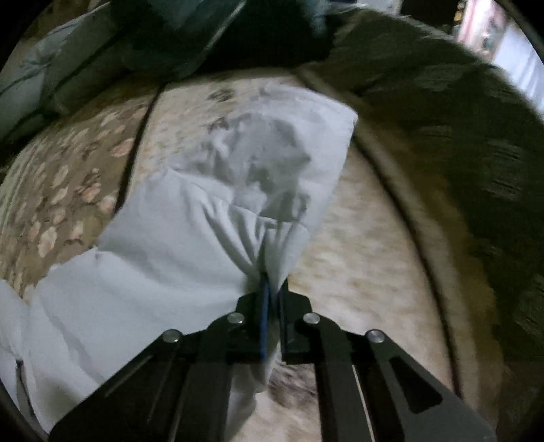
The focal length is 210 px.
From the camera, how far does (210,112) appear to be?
0.283 m

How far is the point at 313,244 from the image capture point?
185 millimetres

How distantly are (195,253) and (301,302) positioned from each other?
8.2 centimetres

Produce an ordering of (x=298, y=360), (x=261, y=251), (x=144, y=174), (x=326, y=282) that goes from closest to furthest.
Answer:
(x=298, y=360)
(x=261, y=251)
(x=326, y=282)
(x=144, y=174)

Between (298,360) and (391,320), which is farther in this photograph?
(391,320)

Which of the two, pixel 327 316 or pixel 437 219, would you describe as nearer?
pixel 327 316

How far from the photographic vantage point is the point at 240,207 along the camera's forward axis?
5.95 inches

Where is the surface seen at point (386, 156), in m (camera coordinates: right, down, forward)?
(0.151, -0.089, 0.240)

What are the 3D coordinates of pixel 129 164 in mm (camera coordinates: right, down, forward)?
(-182, -76, 216)

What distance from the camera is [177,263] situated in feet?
0.451

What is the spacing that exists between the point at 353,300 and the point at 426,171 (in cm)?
20.6

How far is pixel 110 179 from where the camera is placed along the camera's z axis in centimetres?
20.0

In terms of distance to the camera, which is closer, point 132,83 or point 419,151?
point 419,151

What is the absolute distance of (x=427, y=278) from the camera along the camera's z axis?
0.167m

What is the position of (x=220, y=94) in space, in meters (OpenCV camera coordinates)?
(-0.092, -0.230, 0.315)

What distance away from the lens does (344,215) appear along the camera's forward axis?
0.658ft

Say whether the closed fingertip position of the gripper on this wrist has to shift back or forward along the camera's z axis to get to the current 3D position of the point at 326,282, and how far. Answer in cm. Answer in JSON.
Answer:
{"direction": "forward", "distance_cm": 4.0}

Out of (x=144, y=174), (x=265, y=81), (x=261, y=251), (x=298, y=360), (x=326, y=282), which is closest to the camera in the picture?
(x=298, y=360)

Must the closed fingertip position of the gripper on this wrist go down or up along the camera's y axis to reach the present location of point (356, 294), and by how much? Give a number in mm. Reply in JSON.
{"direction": "down", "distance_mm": 25}

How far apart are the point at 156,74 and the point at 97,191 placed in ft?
1.058

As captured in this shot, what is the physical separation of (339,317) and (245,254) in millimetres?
93

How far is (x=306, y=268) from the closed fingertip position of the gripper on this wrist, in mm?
53

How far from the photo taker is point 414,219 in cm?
19.7

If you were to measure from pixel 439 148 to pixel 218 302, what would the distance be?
32.1 centimetres

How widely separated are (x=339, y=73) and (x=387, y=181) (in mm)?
296

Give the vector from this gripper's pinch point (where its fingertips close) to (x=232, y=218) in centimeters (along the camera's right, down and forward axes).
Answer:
(-2.9, -4.0, 1.8)

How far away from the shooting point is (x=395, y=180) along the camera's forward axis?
0.725 ft
